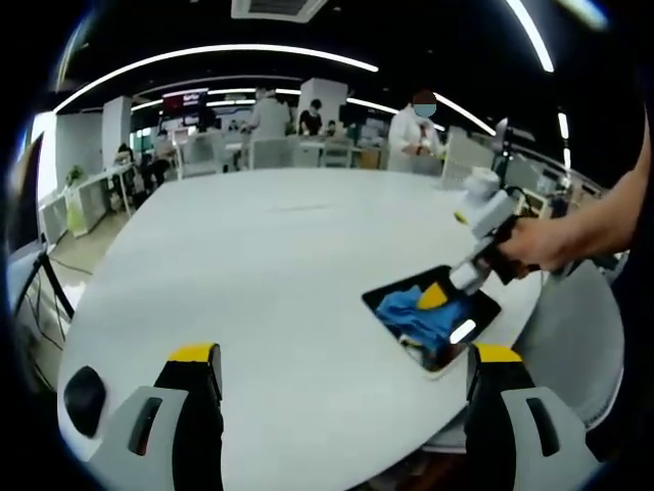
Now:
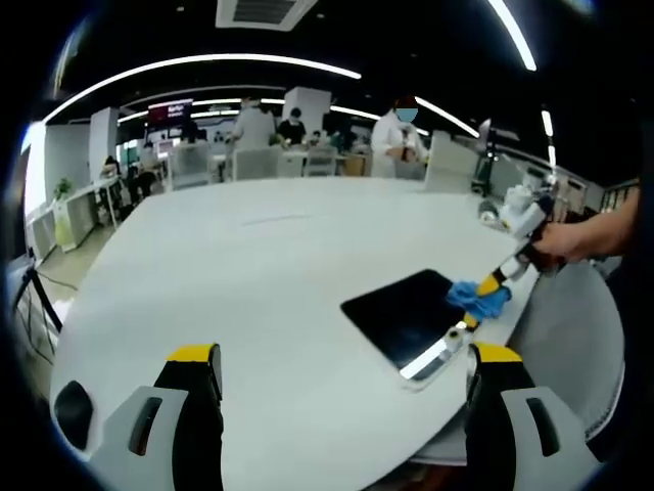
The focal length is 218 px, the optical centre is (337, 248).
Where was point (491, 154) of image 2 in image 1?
[506, 153]
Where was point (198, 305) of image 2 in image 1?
[214, 293]
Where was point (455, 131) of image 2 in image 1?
[472, 128]
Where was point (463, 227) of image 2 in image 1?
hidden
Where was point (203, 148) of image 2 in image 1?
[215, 137]
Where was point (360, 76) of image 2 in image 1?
[377, 69]
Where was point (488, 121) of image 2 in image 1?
[505, 120]
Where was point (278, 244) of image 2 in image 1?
[295, 235]
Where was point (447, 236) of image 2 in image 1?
[461, 234]
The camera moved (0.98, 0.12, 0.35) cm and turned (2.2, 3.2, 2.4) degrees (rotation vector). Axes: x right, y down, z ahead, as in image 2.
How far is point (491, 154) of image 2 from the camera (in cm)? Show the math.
Match in image 1: (506, 153)
Lens distortion: too large to triangulate
Depth ~ 160.6 cm
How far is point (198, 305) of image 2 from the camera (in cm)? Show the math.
Match in image 1: (214, 293)
Lens distortion: too large to triangulate
Depth ~ 27.4 cm
